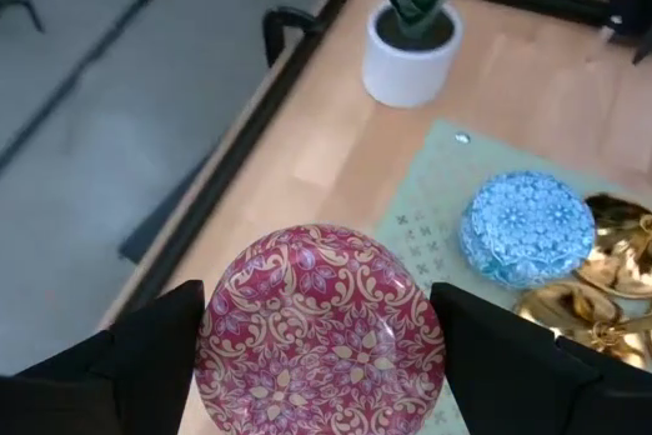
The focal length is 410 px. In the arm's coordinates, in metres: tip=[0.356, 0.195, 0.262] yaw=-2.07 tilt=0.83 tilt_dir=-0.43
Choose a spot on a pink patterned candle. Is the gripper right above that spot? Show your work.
Pink patterned candle: pixel (319, 331)
Going straight down, the gripper lands at: (315, 299)
Gap right in the picture ≈ 0.000 m
Gap up in the picture ≈ -0.011 m
Picture right, in the arm's axes = (cos(yaw), sin(yaw)) = (cos(-2.07), sin(-2.07)) = (-0.479, -0.878)
Picture up, in the arm's axes = (-sin(yaw), cos(yaw)) = (0.878, -0.479)
Move = gap right * picture right + gap up * picture up = 0.000 * (-0.479, -0.878) + (-0.011) * (0.878, -0.479) = (-0.010, 0.005) m
Goal = tip + move = (0.356, 0.195) + (-0.010, 0.005) = (0.346, 0.200) m
Length of the move = sqrt((-0.010)^2 + 0.005^2) = 0.011 m
Lined up (within 0.02 m)? 0.011 < 0.02, so yes
